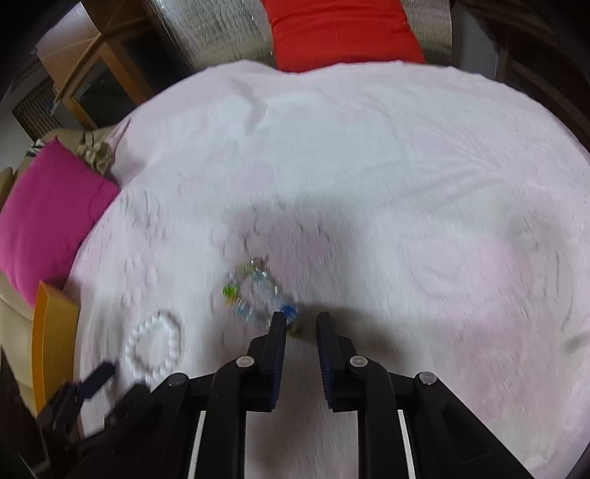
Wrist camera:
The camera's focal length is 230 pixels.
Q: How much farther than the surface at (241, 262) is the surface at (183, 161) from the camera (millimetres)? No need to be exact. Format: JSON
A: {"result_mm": 123}
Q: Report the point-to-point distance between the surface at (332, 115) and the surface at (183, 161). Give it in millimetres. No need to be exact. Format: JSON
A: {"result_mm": 219}
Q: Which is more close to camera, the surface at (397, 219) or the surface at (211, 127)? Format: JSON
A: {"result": "surface at (397, 219)"}
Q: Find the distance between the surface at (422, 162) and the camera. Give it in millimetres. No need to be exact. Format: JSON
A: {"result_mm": 155}
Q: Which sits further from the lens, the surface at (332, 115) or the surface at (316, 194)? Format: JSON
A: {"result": "surface at (332, 115)"}
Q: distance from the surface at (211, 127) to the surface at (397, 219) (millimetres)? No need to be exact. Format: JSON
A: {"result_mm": 327}
